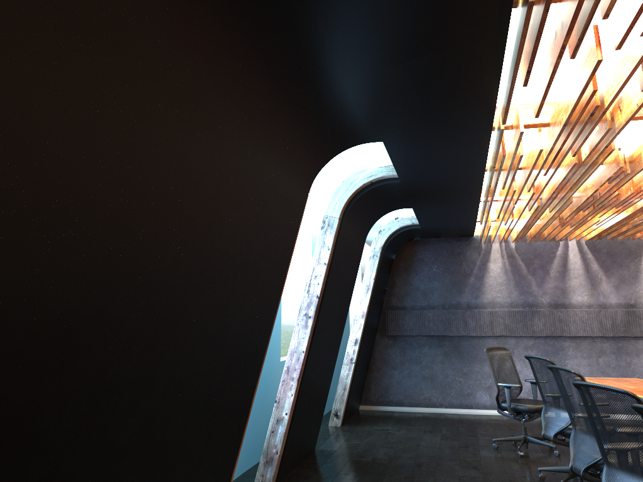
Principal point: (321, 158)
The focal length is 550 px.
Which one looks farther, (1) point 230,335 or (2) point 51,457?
(1) point 230,335

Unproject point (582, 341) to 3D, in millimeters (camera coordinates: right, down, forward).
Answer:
(4476, 3135, 9447)

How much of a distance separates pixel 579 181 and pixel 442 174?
1387mm

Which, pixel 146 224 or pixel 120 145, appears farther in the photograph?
pixel 146 224

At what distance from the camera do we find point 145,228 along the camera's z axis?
2.48 metres

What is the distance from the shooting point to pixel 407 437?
7660 mm

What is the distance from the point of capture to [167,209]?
2620mm

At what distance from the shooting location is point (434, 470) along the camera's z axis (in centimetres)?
604

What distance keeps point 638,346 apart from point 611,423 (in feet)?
23.1

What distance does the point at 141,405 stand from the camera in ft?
8.97

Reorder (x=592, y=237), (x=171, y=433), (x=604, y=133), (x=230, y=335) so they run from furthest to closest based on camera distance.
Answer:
1. (x=592, y=237)
2. (x=604, y=133)
3. (x=230, y=335)
4. (x=171, y=433)

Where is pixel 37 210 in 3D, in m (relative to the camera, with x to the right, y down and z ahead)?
(-0.96, 0.18, 1.86)

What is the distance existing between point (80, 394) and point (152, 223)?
0.75 metres

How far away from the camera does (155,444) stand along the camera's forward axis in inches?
116

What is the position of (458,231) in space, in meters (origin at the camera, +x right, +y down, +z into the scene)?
(2.40, 1.28, 9.62)

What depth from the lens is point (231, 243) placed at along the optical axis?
11.1 feet

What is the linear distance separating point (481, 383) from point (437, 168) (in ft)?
19.4

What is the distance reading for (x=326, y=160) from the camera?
15.2ft

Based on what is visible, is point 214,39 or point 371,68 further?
point 371,68

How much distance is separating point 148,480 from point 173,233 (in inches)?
54.7

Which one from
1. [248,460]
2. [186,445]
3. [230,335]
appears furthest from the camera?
[248,460]

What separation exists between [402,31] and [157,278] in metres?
1.75

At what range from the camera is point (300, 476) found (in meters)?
5.80
